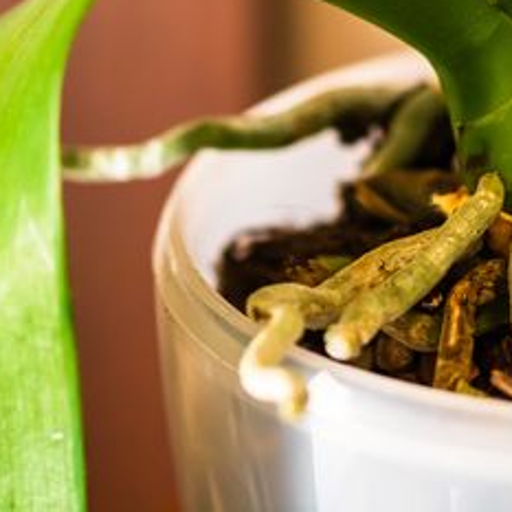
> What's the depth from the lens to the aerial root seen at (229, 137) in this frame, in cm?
32.0 centimeters
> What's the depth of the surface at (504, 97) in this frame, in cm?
28.4 centimeters
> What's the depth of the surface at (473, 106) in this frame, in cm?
28.6 centimeters
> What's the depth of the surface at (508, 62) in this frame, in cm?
28.2 centimeters
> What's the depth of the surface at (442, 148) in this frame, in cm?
34.4 centimeters
